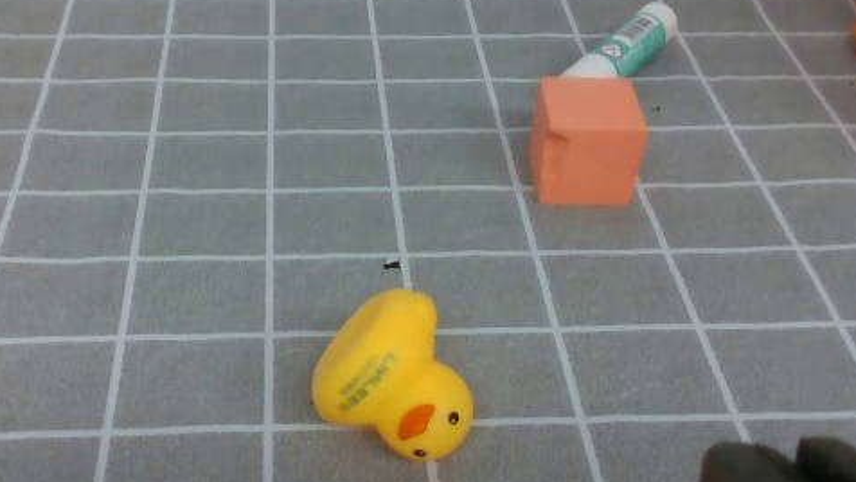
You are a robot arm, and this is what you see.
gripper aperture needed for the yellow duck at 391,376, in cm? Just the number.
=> 4.7
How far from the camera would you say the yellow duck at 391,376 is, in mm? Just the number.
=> 308
